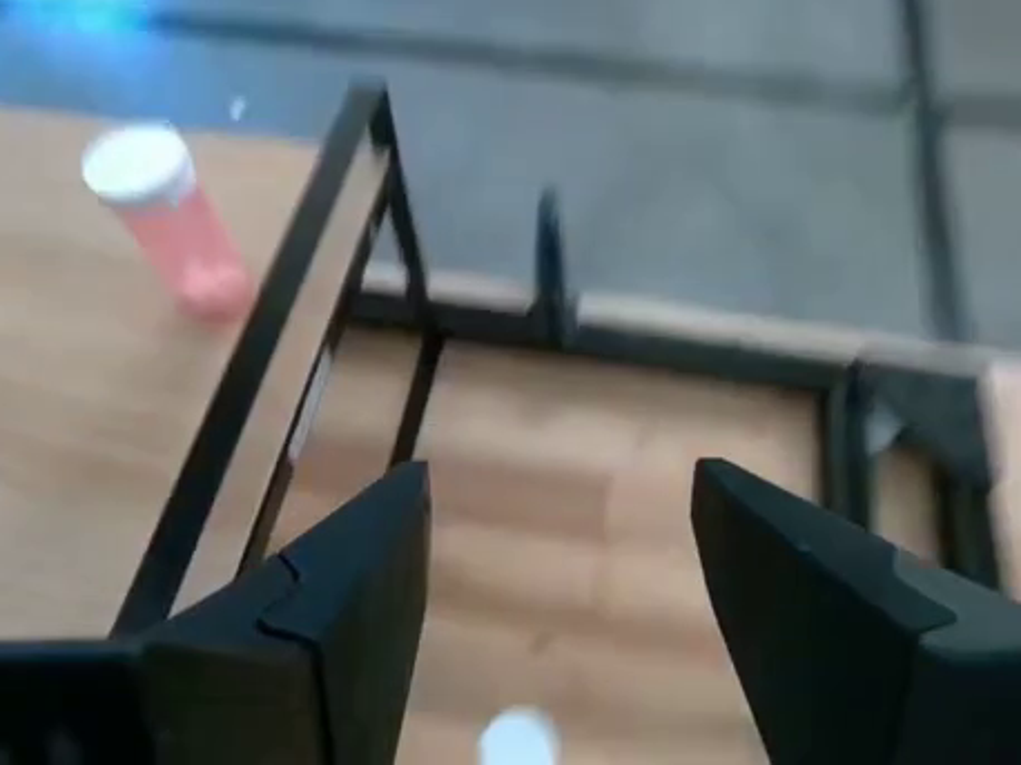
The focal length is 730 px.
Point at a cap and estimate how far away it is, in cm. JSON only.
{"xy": [137, 166], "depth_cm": 18.8}
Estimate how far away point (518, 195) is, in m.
1.455
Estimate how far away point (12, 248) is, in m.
0.253
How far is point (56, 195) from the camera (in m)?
0.266
